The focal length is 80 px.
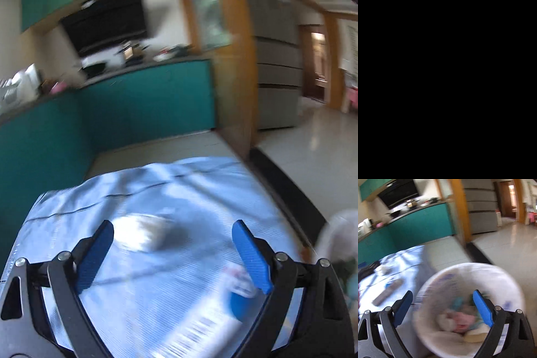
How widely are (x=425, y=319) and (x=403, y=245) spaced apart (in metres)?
1.845

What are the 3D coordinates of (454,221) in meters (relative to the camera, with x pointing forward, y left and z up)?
(1.305, -0.125, 0.806)

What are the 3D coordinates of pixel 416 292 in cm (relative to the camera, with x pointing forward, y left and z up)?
(22.5, 8.8, -6.8)

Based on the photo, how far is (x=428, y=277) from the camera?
338 millimetres

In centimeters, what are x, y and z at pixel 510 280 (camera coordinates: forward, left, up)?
(18.8, -17.8, -3.5)

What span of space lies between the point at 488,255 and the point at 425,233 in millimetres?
1276

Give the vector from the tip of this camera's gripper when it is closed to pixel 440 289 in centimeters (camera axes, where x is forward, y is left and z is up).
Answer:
(14.9, 1.9, -3.5)

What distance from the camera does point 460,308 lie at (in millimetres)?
300

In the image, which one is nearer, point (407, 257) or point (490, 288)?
point (490, 288)

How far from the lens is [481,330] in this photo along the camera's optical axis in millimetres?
194

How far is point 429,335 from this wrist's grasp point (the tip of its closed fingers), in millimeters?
110

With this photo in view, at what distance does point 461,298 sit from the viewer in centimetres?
33.1

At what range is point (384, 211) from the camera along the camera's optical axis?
1.345 m

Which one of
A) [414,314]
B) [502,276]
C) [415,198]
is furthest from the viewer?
[415,198]

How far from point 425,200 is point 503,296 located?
7.380ft

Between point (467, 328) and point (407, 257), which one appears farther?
point (407, 257)

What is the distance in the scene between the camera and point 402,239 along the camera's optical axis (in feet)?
5.121

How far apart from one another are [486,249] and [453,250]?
0.513m

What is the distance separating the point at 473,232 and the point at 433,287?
1625mm

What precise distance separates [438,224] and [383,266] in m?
1.506

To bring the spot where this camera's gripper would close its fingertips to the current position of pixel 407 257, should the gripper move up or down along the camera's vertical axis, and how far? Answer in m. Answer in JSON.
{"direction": "up", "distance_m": 0.091}

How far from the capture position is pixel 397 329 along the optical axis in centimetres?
13.2

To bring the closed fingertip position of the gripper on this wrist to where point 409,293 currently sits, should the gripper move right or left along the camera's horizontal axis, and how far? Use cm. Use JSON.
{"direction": "left", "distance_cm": 4.7}

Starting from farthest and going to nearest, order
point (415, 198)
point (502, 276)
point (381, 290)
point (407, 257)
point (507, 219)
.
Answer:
1. point (507, 219)
2. point (415, 198)
3. point (407, 257)
4. point (381, 290)
5. point (502, 276)

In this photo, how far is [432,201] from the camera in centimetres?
131.8

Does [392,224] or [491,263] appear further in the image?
[392,224]

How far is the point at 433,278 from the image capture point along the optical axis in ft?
0.853
